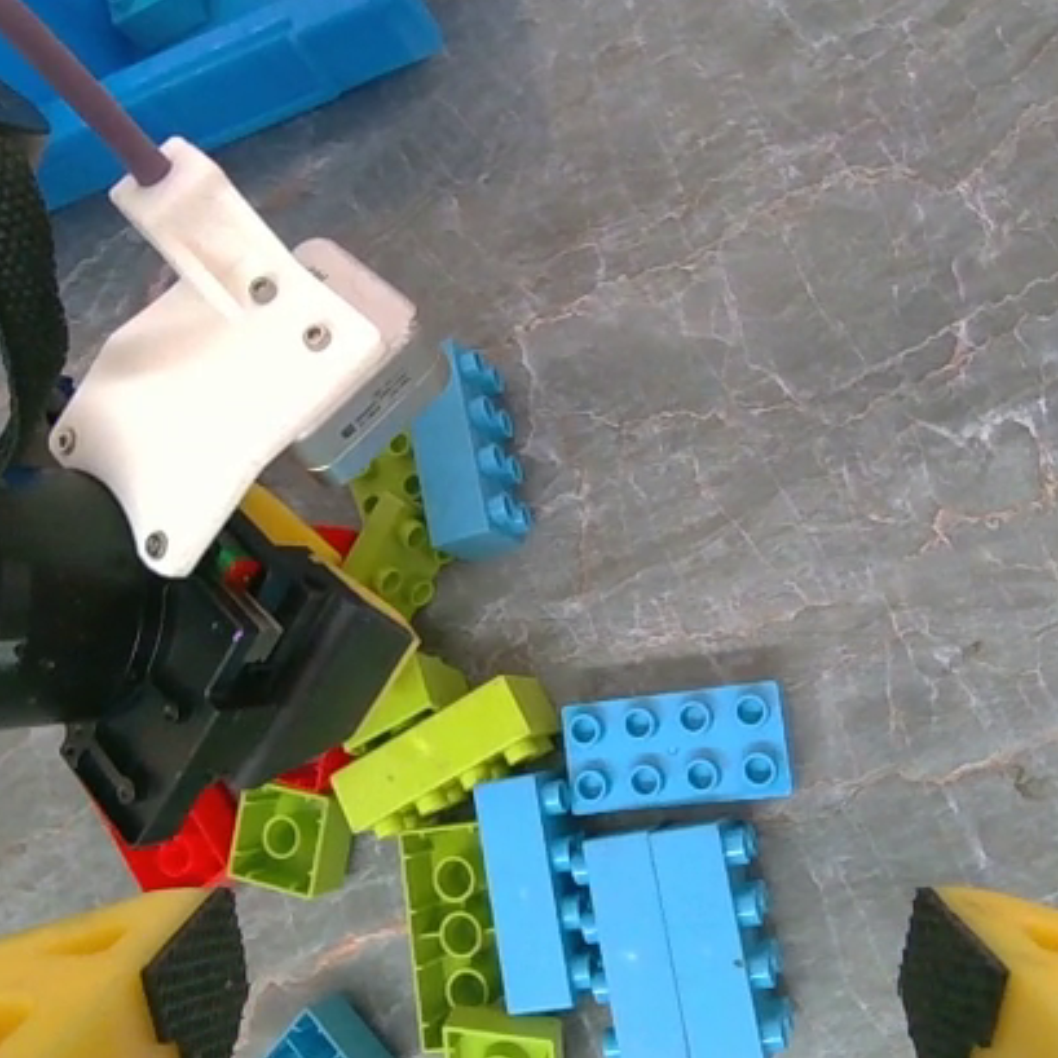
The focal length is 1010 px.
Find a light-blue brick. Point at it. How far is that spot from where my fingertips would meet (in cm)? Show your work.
Where the fingertips would meet: at (570, 933), depth ≈ 9.3 cm
Light-blue brick: at (673, 748), depth ≈ 28.5 cm
Forward = object depth - fingertip depth = 28.5 - 9.3 = 19.2 cm
Right of the fingertips ≈ 3.0 cm
Down from the fingertips ≈ 2.0 cm
Total distance = √(forward² + right² + down²) = √(19.2² + 3.0² + 2.0²) = 19.5 cm
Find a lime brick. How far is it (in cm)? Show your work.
Pixel: (500, 728)
Opposite edges: (344, 814), (546, 700)
Span in pixels = √((546 - 344)² + (814 - 700)²) = 232 px
Physical span ≈ 6.9 cm
Depth = focal length · physical span / span in pixels = 1010 · 6.9 / 232 = 30.0 cm
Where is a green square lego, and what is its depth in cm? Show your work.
Pixel: (293, 839)
Opposite edges: (237, 827), (347, 855)
Span in pixels = √((347 - 237)² + (855 - 827)²) = 114 px
Physical span ≈ 3.7 cm
Depth = focal length · physical span / span in pixels = 1010 · 3.7 / 114 = 32.8 cm
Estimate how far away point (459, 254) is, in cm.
35.5
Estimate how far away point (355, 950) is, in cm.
32.8
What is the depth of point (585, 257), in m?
0.34
